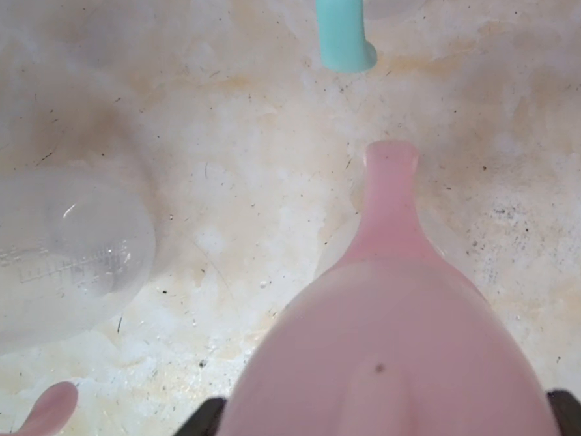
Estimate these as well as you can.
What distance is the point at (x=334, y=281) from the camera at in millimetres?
roughly 86 mm
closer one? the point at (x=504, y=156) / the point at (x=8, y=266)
the point at (x=504, y=156)
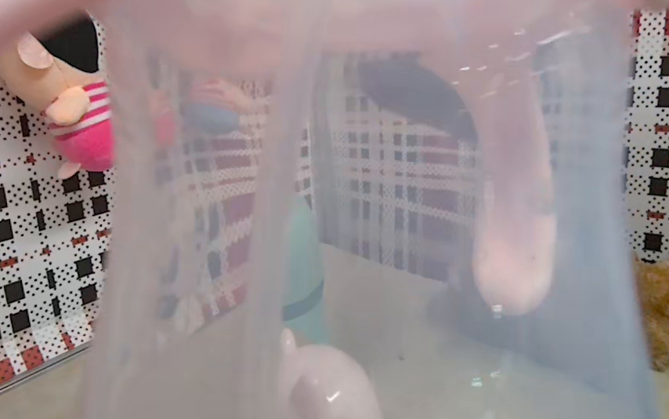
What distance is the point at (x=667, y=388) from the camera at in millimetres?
roughly 470 mm
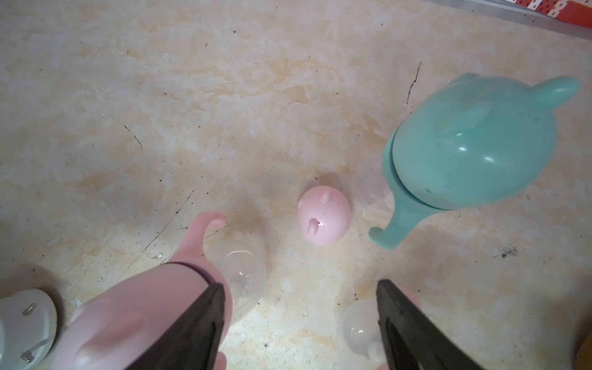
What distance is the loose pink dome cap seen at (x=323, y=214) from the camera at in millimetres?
roughly 222 mm
